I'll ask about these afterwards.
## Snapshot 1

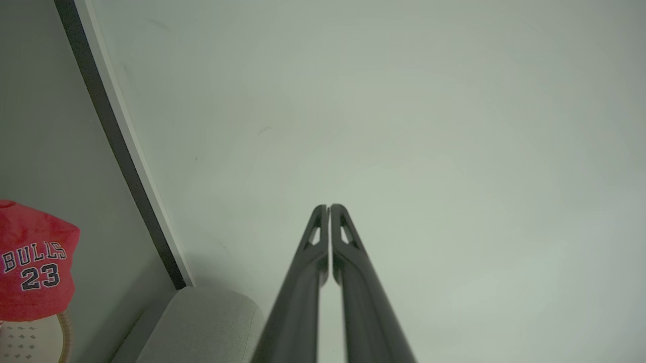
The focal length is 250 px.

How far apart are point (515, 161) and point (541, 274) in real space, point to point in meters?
0.463 m.
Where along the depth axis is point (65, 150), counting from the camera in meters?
0.475 m.
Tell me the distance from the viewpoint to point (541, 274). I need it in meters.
0.787 m.
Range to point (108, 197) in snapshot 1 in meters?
0.583 m.
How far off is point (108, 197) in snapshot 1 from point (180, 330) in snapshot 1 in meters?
0.368 m.
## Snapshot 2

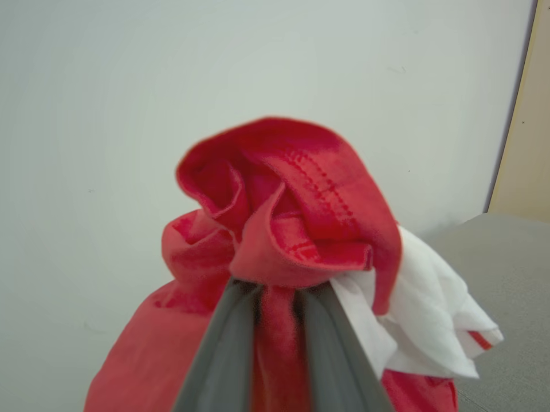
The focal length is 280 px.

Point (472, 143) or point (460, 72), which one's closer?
Point (460, 72).
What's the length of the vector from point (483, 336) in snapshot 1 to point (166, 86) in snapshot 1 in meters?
1.366 m.
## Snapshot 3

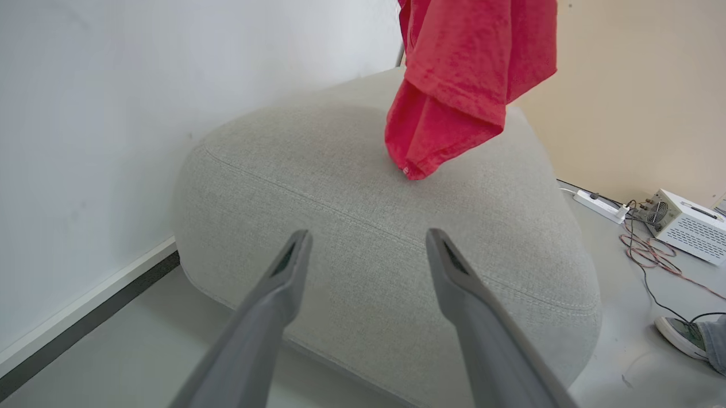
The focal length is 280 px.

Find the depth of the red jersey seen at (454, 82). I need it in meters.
0.256 m.
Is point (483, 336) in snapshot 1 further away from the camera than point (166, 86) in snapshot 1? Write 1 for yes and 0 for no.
1
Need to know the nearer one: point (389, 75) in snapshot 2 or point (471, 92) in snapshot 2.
Point (389, 75) in snapshot 2.
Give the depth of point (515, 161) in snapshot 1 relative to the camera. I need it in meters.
0.604 m.
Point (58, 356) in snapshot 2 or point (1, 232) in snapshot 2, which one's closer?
Point (1, 232) in snapshot 2.
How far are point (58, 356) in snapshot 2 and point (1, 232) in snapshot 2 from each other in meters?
0.237 m.
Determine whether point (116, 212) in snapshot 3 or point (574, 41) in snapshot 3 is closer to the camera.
Point (116, 212) in snapshot 3.
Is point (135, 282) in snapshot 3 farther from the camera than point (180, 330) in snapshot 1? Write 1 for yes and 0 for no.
0
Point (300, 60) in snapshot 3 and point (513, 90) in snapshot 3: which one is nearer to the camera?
Point (513, 90) in snapshot 3.
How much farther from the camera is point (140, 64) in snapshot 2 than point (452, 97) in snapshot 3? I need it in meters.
0.189 m.
